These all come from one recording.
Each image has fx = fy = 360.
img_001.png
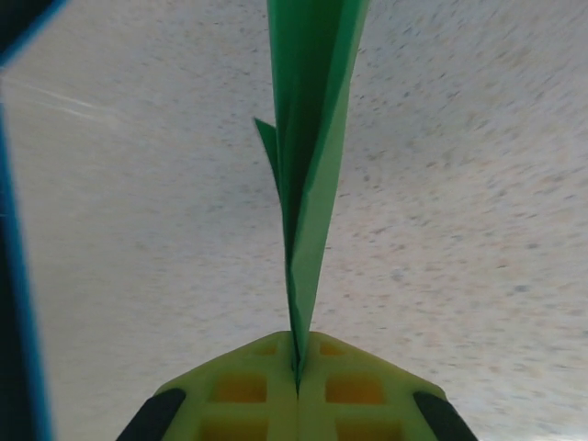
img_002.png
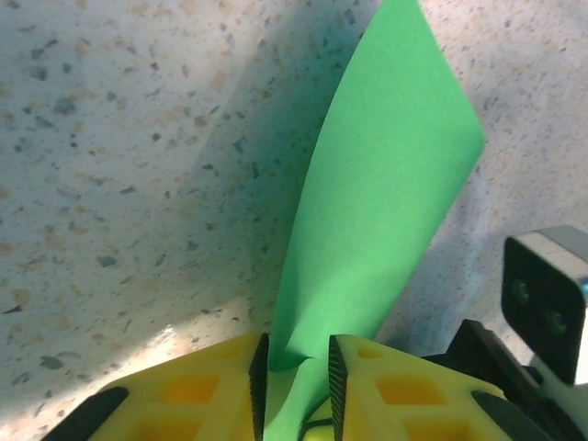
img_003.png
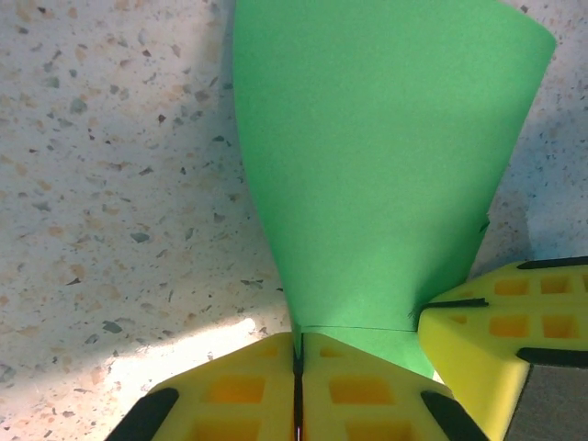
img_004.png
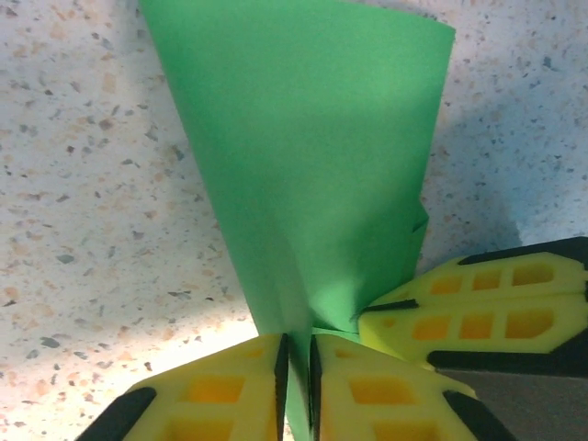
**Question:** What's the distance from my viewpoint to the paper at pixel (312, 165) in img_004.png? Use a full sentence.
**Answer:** The z-distance from the camera to the paper at pixel (312, 165) in img_004.png is 0.111 m.

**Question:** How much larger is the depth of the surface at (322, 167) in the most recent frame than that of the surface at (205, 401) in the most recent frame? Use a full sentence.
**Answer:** The surface at (322, 167) in the most recent frame is more remote from the camera than the surface at (205, 401) in the most recent frame by 0.042 m.

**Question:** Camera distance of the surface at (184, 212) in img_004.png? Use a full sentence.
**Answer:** The surface at (184, 212) in img_004.png lies at roughly 0.109 m from the camera.

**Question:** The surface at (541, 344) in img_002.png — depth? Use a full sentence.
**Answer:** The depth of the surface at (541, 344) in img_002.png is 0.130 m.

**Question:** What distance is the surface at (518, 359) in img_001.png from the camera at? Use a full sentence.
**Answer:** Along the camera's viewing axis, the surface at (518, 359) in img_001.png is 0.211 m out.

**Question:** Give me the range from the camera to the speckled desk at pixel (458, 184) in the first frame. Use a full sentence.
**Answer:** From the lens, the speckled desk at pixel (458, 184) in the first frame is about 0.228 m away.

